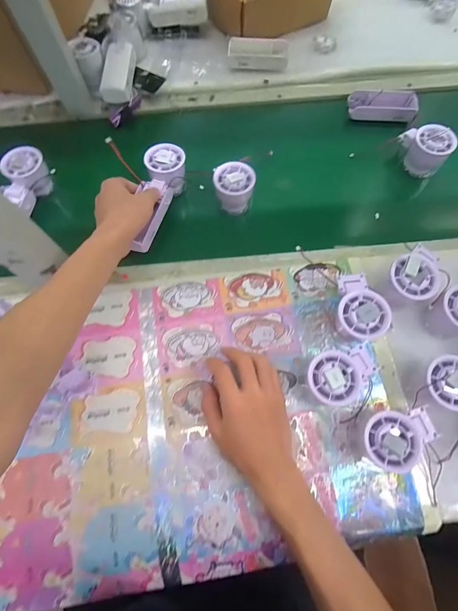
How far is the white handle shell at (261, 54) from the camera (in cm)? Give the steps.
Edge pixels: (227, 53), (287, 55)
True size: about 10.9 cm
Apparent size = sqrt((287 - 227)^2 + (55 - 53)^2) = 60 px
Focal length: about 320 px
Distance from the camera = focal length * true size / apparent size = 320 * 10.9 / 60 = 58.1 cm
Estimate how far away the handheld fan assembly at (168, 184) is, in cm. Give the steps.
Edge pixels: (161, 143), (145, 253)
True size: about 16.2 cm
Apparent size = sqrt((161 - 145)^2 + (253 - 143)^2) = 111 px
Distance from the camera = focal length * true size / apparent size = 320 * 16.2 / 111 = 46.7 cm
